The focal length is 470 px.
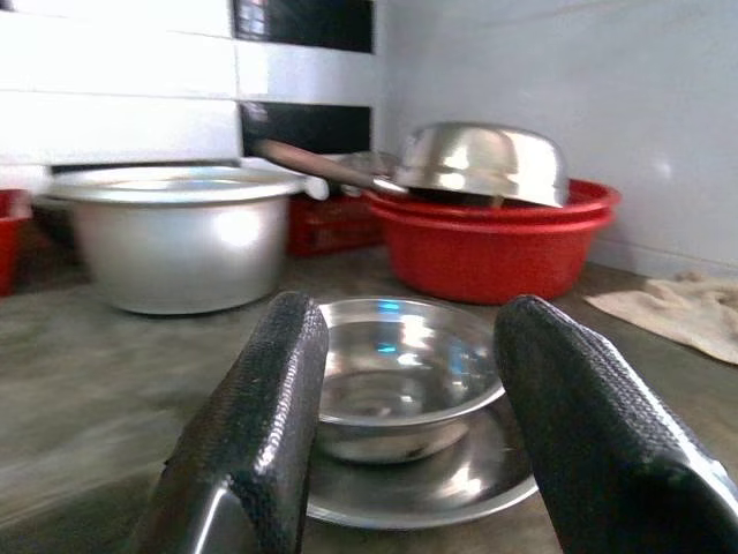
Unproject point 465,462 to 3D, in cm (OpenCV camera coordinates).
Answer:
(4.9, 9.8, 23.9)

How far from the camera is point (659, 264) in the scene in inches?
21.77

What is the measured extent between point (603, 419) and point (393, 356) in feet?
0.832

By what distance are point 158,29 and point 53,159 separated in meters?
0.243

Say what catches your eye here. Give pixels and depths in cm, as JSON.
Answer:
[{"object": "shallow steel plate", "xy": [461, 485], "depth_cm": 22.3}, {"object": "big aluminium pot", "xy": [173, 236], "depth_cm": 39.9}, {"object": "small shiny steel bowl", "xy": [398, 375], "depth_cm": 30.3}]

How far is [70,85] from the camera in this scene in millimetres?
649

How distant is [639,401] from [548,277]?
42.1cm

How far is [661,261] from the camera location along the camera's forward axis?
551mm

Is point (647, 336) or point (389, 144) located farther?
point (389, 144)

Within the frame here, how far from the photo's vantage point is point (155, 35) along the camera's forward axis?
68.7 cm

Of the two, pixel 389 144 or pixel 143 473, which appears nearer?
pixel 143 473

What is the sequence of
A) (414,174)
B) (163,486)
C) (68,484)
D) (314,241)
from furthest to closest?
(314,241) → (414,174) → (68,484) → (163,486)

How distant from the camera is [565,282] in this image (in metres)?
0.483

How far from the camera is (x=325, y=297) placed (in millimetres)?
503

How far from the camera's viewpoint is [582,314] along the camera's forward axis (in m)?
0.457

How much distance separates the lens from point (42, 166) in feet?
2.132

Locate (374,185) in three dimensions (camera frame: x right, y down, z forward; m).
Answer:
(0.004, -0.077, 0.421)

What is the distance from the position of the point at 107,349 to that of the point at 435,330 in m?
0.269
